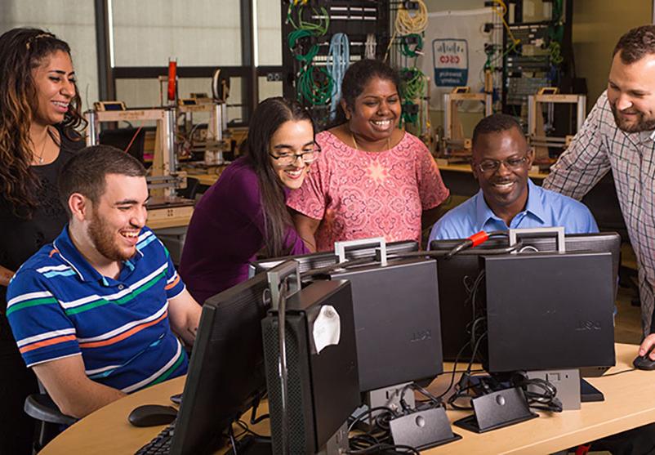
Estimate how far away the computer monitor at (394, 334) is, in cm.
181.6
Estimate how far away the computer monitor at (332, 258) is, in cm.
183.2
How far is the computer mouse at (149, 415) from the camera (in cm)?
192.4
